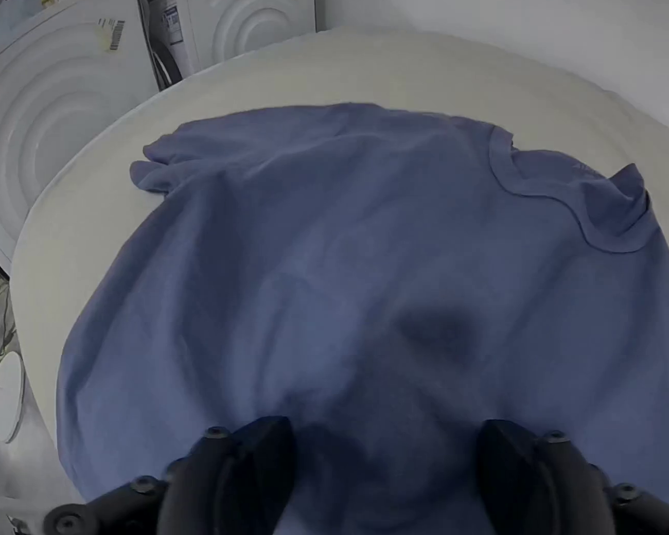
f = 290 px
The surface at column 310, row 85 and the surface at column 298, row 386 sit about 14.0 in from each other.
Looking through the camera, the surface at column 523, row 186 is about 6.5 in away.
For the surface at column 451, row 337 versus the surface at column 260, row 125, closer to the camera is the surface at column 451, row 337.
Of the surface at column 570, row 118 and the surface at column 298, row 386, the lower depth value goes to the surface at column 298, row 386.
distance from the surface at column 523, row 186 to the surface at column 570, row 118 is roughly 9.8 in
